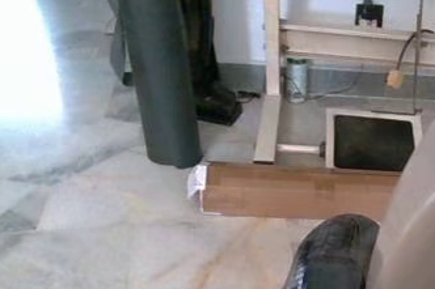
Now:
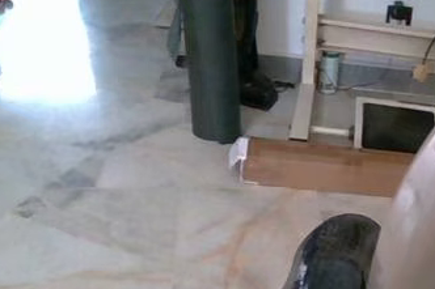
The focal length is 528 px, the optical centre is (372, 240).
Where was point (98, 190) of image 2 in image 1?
[40, 233]
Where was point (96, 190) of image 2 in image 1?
[37, 233]
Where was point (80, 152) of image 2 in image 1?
[19, 188]
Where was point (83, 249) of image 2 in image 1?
out of view
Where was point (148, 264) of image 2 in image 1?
out of view
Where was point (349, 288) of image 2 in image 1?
on the gripper
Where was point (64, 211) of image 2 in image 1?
out of view
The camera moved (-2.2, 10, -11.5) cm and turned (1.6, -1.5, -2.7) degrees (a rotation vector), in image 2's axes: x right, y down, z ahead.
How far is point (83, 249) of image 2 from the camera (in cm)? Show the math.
Match in image 1: out of view, so can't triangulate
Estimated depth ≈ 103.7 cm
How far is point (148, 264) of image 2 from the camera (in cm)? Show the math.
Match in image 1: out of view, so can't triangulate
Estimated depth ≈ 102.9 cm
